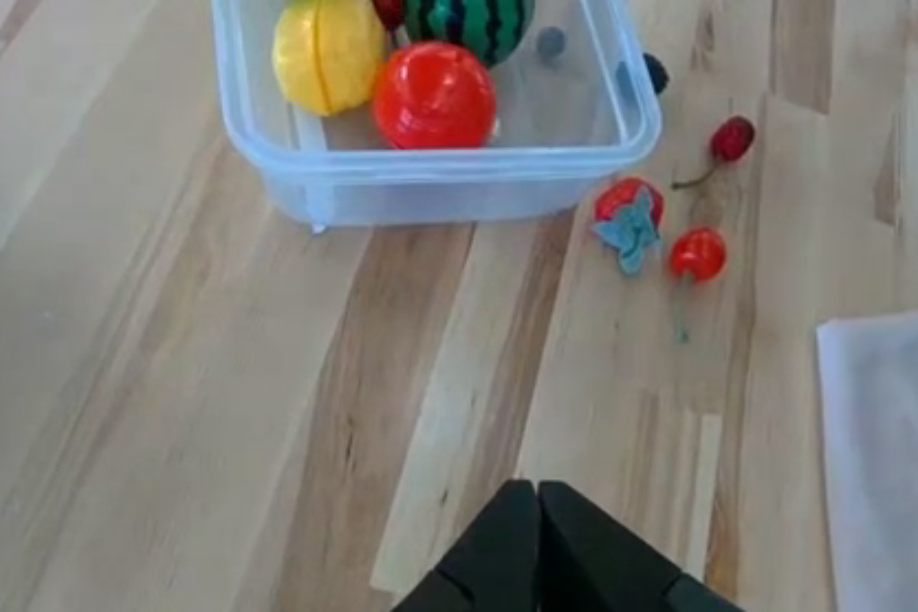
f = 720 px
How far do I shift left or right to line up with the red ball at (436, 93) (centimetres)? 3.1 centimetres left
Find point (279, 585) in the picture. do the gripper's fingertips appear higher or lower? higher
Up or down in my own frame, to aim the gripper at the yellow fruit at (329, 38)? up
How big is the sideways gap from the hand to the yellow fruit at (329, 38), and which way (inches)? 3.0 inches left
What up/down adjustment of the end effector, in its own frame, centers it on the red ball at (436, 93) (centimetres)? 7.2 centimetres up
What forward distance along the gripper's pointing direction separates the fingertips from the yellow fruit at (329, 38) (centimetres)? 24.1 centimetres
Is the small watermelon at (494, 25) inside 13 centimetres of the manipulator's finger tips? no
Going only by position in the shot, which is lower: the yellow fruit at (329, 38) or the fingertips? the fingertips
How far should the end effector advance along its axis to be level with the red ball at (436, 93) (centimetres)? 23.1 centimetres
